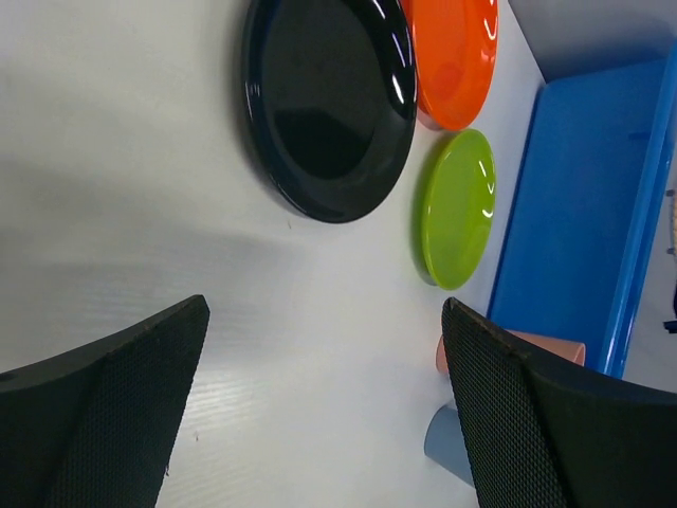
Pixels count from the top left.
Question: Please report the distance between the lens and the point at (259, 182). Answer in centimeters. Number only.
Answer: 21.9

Question: i need the depth for the point at (599, 216)
Answer in centimeters. Number only.
Answer: 46.7

Question: Could you tell me how far apart the point at (444, 201) and the point at (259, 182) really are in centimeters? Number only.
Answer: 21.0

Question: Tell me the distance from the viewpoint to the point at (416, 219). Answer in centimeters. Number only.
Answer: 35.7

Question: How far are the point at (599, 216) and the point at (530, 437) from each other in centimeters? Number only.
Answer: 47.3

Question: Checking: how far is the point at (277, 341) from the point at (87, 138) in centimeters? Number only.
Answer: 14.8

Question: what is the distance from camera to the point at (87, 138) minus the distance to the point at (530, 437)
Answer in centimeters. Number only.
Answer: 7.4

Question: How far is the point at (444, 201) from where the picture was taken in centimeters? Number only.
Answer: 37.7

